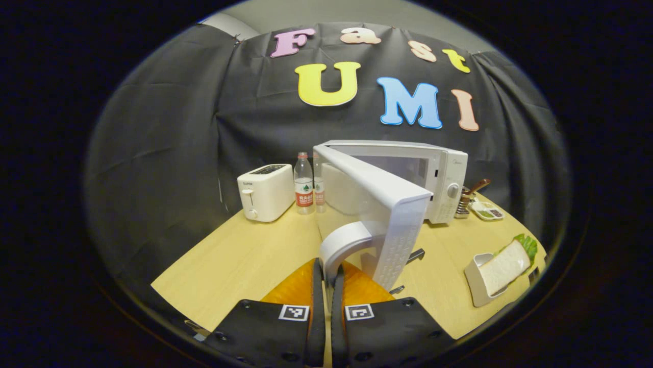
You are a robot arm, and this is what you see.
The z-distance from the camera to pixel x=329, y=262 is 4 inches.
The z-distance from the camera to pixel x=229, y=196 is 35 inches.
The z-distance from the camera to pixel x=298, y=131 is 30 inches.
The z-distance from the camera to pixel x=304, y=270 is 5 inches.
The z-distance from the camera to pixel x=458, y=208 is 18 inches.
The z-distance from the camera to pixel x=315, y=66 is 25 inches.
